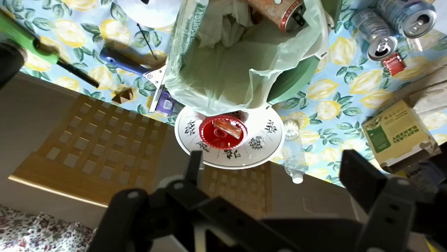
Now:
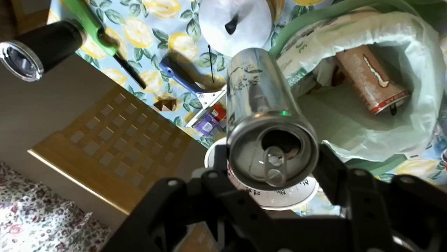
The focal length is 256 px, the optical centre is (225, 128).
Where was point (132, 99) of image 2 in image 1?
[98, 105]
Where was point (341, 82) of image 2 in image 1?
[261, 18]
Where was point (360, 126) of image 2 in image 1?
[275, 45]
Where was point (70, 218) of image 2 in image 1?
[80, 238]
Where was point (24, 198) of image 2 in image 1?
[29, 231]
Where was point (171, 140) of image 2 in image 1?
[147, 133]
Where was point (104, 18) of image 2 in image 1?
[34, 28]
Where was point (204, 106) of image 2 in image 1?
[157, 86]
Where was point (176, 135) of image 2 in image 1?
[152, 128]
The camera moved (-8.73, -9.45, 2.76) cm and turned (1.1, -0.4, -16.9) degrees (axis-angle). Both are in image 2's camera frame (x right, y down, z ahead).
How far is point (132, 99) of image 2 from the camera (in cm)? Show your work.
In image 1: (98, 105)
Lens distortion: small
With the camera's turn undone = (98, 105) rotated by (-1.1, 0.4, 16.9) degrees = (112, 75)
Shift in y = 75 - 99 = -24 px
Pixels from centre = 75 - 128 = -53 px
Depth = (focal length * move down - pixels from centre * move ahead) / shift = (256 * (-9.45) - (-53) * 2.76) / (-24) = (-2419.2 - (-146.28)) / (-24) = -2272.92 / (-24) = 94.7 cm
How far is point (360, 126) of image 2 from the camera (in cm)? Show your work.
In image 1: (275, 45)
Lens distortion: small
With the camera's turn undone = (275, 45) rotated by (-1.1, 0.4, 16.9) degrees = (298, 68)
Shift in x = 298 - 360 = -62 px
Pixels from centre = 298 - 225 = 73 px
Depth = (focal length * move right - pixels from centre * move ahead) / shift = (256 * (-8.73) - 73 * 2.76) / (-62) = (-2234.88 - 201.48) / (-62) = -2436.36 / (-62) = 39.3 cm
